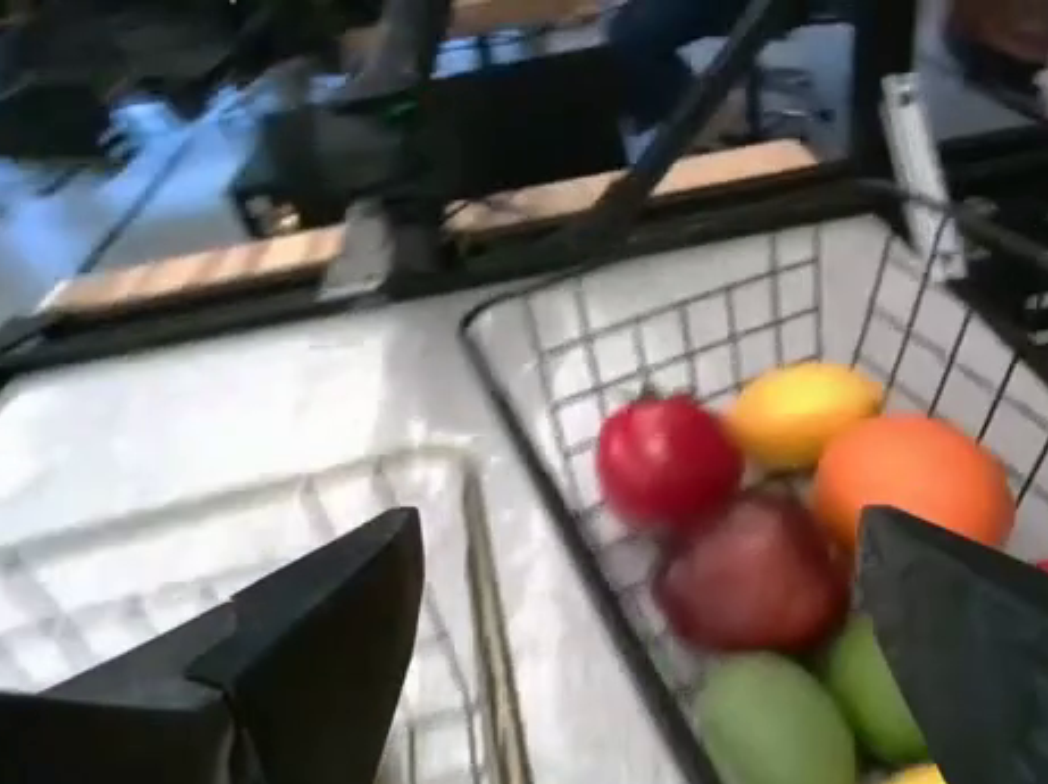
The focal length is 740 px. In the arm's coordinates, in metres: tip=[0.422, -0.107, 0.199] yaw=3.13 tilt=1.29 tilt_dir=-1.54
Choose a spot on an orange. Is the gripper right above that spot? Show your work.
Orange: pixel (905, 464)
Where the gripper would land: below the picture
Offset right in the picture ~ 0.105 m
Offset up in the picture ~ 0.146 m
Picture right, in the arm's axes = (cos(yaw), sin(yaw)) = (cos(3.13), sin(3.13)) = (-1.000, 0.012)
Picture up, in the arm's axes = (-sin(yaw), cos(yaw)) = (-0.012, -1.000)
Move = offset right * picture right + offset up * picture up = 0.105 * (-1.000, 0.012) + 0.146 * (-0.012, -1.000) = (-0.107, -0.145) m
Target = tip + move = (0.422, -0.107) + (-0.107, -0.145) = (0.315, -0.252) m
Length of the move = sqrt((-0.107)**2 + (-0.145)**2) = 0.180 m
Lined up (within 0.02 m)? 0.180 >= 0.02, so no
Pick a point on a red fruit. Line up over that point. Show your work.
Red fruit: pixel (749, 589)
Where the gripper would land: below the picture
Offset right in the picture ~ 0.037 m
Offset up in the picture ~ 0.109 m
Picture right, in the arm's axes = (cos(yaw), sin(yaw)) = (cos(3.13), sin(3.13)) = (-1.000, 0.012)
Picture up, in the arm's axes = (-sin(yaw), cos(yaw)) = (-0.012, -1.000)
Move = offset right * picture right + offset up * picture up = 0.037 * (-1.000, 0.012) + 0.109 * (-0.012, -1.000) = (-0.038, -0.109) m
Target = tip + move = (0.422, -0.107) + (-0.038, -0.109) = (0.384, -0.216) m
Length of the move = sqrt((-0.038)**2 + (-0.109)**2) = 0.115 m
Lined up before moving (within 0.02 m)? 0.115 >= 0.02, so no
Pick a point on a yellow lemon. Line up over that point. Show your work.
Yellow lemon: pixel (808, 398)
Where the gripper would land: below the picture
Offset right in the picture ~ 0.087 m
Offset up in the picture ~ 0.223 m
Picture right, in the arm's axes = (cos(yaw), sin(yaw)) = (cos(3.13), sin(3.13)) = (-1.000, 0.012)
Picture up, in the arm's axes = (-sin(yaw), cos(yaw)) = (-0.012, -1.000)
Move = offset right * picture right + offset up * picture up = 0.087 * (-1.000, 0.012) + 0.223 * (-0.012, -1.000) = (-0.090, -0.222) m
Target = tip + move = (0.422, -0.107) + (-0.090, -0.222) = (0.332, -0.329) m
Length of the move = sqrt((-0.090)**2 + (-0.222)**2) = 0.240 m
Lined up before moving (within 0.02 m)? 0.240 >= 0.02, so no
